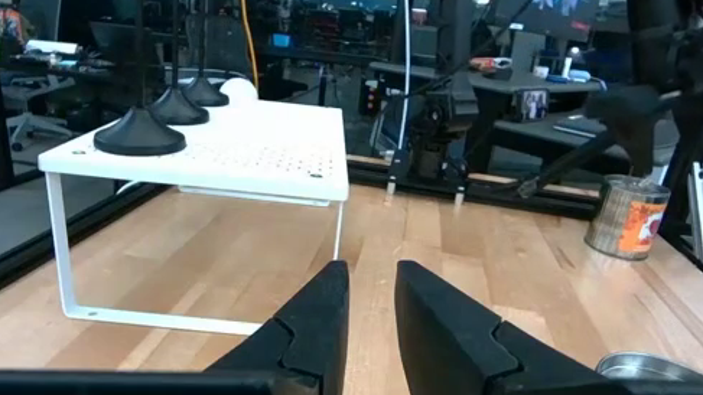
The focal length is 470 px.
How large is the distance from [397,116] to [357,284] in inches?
14.02

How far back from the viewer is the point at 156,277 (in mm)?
431

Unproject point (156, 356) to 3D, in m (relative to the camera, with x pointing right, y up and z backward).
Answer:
(-0.142, -0.116, -0.331)

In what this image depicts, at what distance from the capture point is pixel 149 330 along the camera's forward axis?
35.8 centimetres

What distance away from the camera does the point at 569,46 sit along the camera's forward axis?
137.7 cm

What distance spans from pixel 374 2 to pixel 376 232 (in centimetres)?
293.0

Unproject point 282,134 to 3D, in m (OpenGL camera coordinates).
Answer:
(-0.067, 0.060, -0.445)

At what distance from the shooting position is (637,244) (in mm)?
601

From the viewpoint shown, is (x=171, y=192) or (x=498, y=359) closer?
(x=498, y=359)

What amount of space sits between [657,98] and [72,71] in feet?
7.494

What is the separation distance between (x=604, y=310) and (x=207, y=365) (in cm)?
38.5

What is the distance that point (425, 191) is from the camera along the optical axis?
0.754 metres

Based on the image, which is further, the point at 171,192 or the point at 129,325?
the point at 171,192

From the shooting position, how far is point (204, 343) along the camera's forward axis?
0.352 m

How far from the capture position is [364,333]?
0.390 meters

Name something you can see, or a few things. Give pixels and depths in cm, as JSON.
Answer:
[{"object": "rack", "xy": [207, 152], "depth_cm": 37.0}]

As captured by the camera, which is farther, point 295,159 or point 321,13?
point 321,13

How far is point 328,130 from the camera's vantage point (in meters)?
0.475
